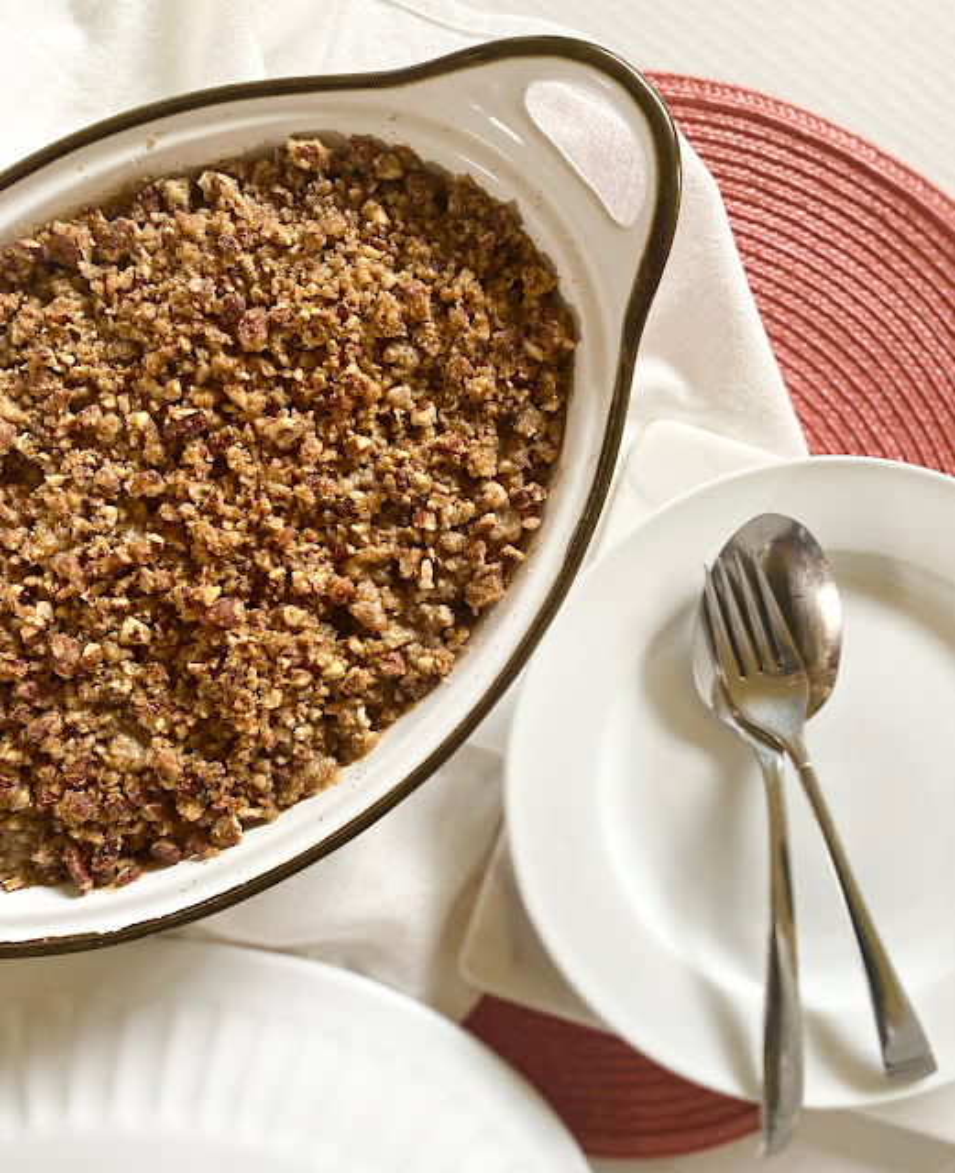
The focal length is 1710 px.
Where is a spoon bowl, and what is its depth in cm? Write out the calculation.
Position in the image: (798, 592)
Edge pixels: (765, 514), (831, 693)
Size in the image = √((831 − 765)² + (693 − 514)²) = 191 px
Actual size ≈ 6.0 cm
Depth = focal length × actual size ÷ size in the image = 1710 × 6.0 ÷ 191 = 53.7 cm
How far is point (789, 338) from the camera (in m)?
0.59
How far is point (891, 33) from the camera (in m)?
0.60
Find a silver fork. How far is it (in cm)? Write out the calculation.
Position in the image: (781, 922)
Edge pixels: (704, 598), (792, 1137)
Size in the image = √((792 − 704)² + (1137 − 598)²) = 546 px
Actual size ≈ 17.3 cm
Depth = focal length × actual size ÷ size in the image = 1710 × 17.3 ÷ 546 = 54.2 cm
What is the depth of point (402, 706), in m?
0.51
